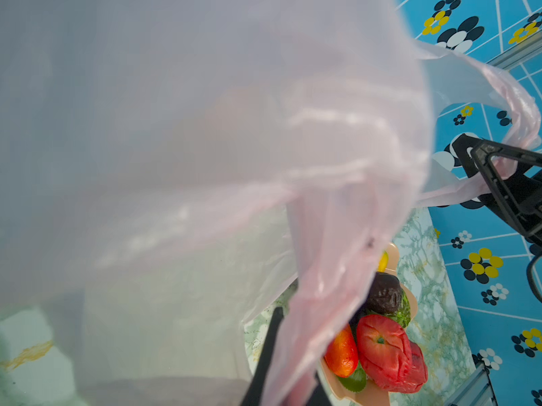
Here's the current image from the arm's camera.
Prompt: How much more remote from the camera is the point at 518,380 than the point at 23,374? Tell me briefly.
Response: Just about 35.8 centimeters.

Prompt: What depth would a depth sensor at the camera report for the point at 330,372? Answer in a sentence.
Response: I'd estimate 29.3 centimeters.

Prompt: The point at 516,306 to the point at 518,380, how far? Tell me briefly.
Response: 16.9 centimeters

Prompt: Given 48 centimeters, is the point at 482,160 nearer the camera than that? (yes/no)
Response: yes

Prompt: Of the two, the point at 421,317 and the point at 25,367, which is closest to the camera? Answer in a sentence.
Response: That's the point at 25,367.

